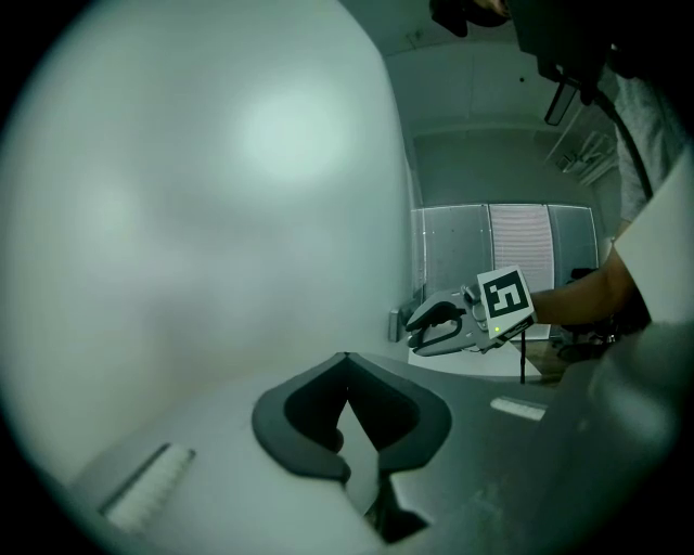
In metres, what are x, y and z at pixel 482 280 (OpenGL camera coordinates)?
(0.189, -0.006, -0.192)

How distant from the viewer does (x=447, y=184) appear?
7.584ft

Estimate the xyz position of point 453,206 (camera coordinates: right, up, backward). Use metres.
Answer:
(1.809, 1.182, -2.372)

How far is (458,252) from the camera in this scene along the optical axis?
2.352 metres

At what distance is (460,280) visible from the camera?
2305mm

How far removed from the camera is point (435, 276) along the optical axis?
2.540m

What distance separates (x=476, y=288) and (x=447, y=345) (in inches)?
3.72

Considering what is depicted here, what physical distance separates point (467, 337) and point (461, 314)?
1.58 inches

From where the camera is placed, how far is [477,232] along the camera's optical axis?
2.178 meters

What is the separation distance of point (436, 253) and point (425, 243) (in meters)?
0.255

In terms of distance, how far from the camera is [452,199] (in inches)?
90.45

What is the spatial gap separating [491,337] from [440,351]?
0.266ft

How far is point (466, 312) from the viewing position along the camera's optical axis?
0.215m

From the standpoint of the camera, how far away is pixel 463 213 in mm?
2308

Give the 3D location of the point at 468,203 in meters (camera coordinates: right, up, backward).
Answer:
(1.939, 1.161, -2.130)

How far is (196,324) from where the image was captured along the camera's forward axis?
0.091 metres
